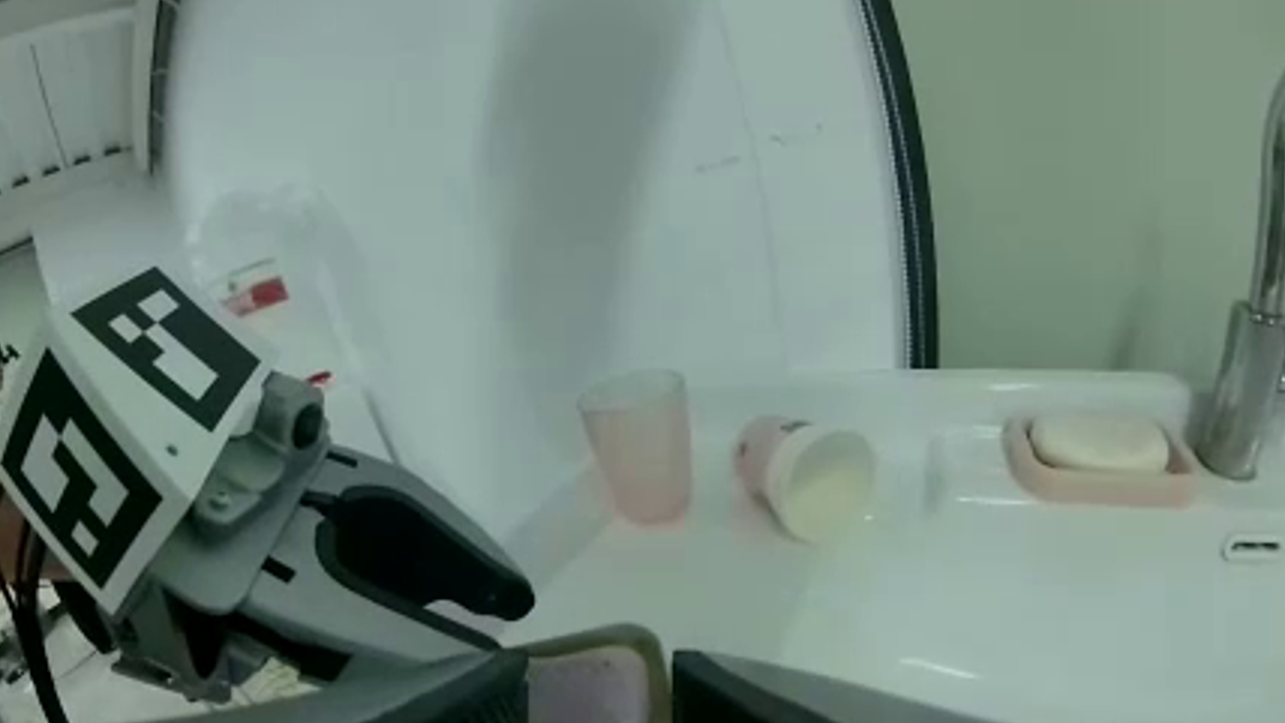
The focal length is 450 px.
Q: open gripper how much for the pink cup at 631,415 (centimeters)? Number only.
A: 7
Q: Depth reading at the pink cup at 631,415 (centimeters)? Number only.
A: 29
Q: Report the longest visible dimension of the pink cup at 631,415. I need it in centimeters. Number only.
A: 11
